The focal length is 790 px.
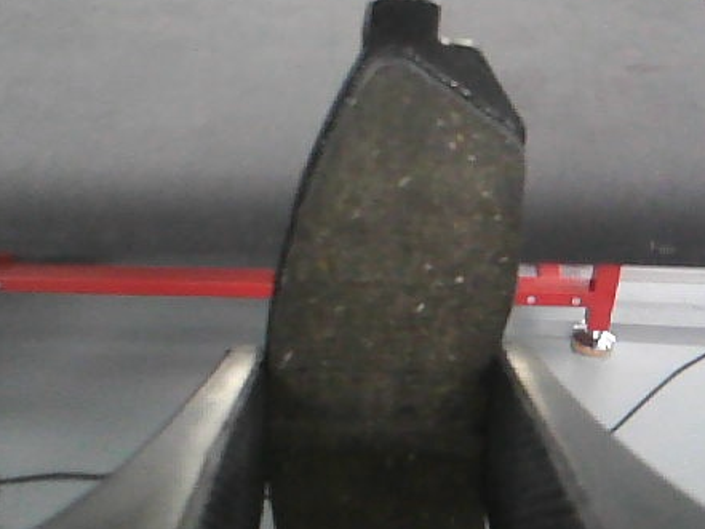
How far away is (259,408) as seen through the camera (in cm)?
11.0

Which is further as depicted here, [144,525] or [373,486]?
[373,486]

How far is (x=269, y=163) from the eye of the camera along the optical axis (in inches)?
24.87

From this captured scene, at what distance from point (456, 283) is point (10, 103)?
0.707 meters

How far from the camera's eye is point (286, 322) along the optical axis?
0.111 m

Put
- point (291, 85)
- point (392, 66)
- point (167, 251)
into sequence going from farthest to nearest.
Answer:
1. point (291, 85)
2. point (167, 251)
3. point (392, 66)

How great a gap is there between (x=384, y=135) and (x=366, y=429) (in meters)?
0.041

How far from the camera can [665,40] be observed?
2.446 feet

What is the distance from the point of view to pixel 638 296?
1725mm

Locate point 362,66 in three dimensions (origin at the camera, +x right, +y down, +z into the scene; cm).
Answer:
(0.1, -2.7, 10.5)

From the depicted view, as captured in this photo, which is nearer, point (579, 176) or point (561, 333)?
point (579, 176)

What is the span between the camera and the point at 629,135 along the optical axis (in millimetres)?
629

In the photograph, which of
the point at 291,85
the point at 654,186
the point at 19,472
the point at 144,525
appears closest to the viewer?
the point at 144,525

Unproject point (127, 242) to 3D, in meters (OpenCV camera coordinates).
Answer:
(-0.182, -0.019, 0.646)

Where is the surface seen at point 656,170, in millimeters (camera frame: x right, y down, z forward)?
(235, -73, 603)

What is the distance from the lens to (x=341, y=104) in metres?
0.105

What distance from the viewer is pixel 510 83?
698 mm

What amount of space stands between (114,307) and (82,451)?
0.381 metres

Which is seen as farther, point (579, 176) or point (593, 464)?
point (579, 176)

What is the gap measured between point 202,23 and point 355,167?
2.559 ft

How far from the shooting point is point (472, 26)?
0.795 meters

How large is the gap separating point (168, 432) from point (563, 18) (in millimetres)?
792

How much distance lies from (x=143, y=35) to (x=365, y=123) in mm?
772
